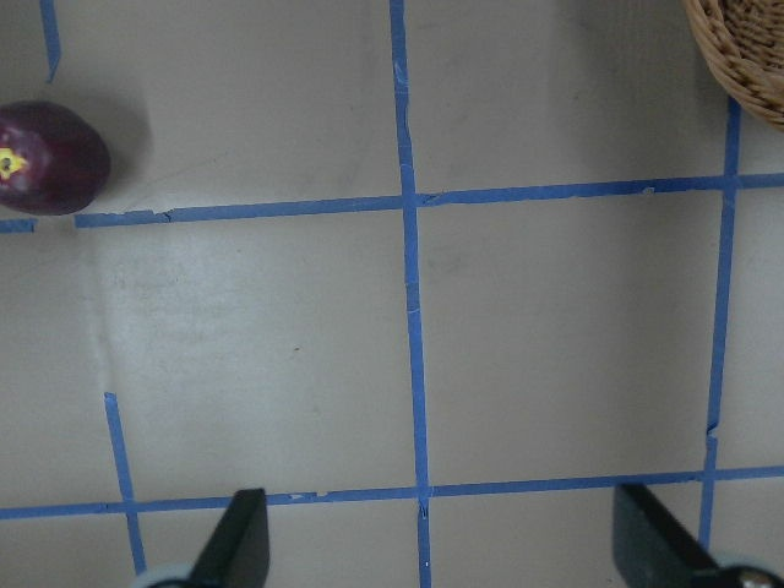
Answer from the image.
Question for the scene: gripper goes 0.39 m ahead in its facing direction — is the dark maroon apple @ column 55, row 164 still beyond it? No
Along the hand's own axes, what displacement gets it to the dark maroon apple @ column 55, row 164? You'd move 22.1 cm left, 11.6 cm up and 20.3 cm forward.
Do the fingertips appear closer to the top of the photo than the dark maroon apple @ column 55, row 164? No.
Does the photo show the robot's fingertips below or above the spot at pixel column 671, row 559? In the photo, the robot's fingertips are above the spot at pixel column 671, row 559.
